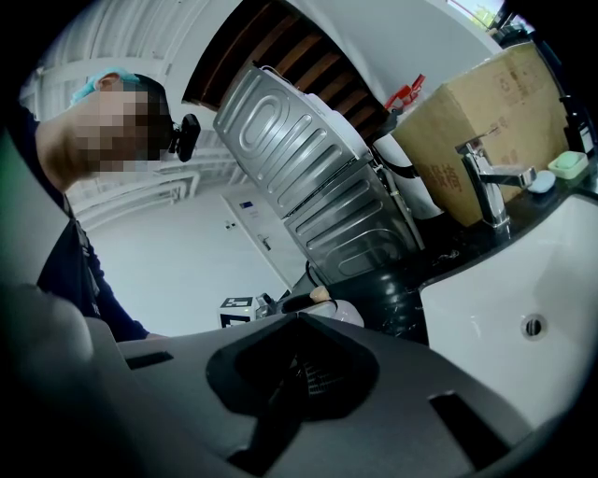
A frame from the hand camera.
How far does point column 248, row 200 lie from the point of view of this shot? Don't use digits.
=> Two hundred sixty centimetres
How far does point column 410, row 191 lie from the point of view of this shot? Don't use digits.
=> Eighty-nine centimetres
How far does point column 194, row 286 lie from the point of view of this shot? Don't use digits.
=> One hundred forty-five centimetres
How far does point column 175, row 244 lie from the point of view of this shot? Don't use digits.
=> One hundred forty-six centimetres
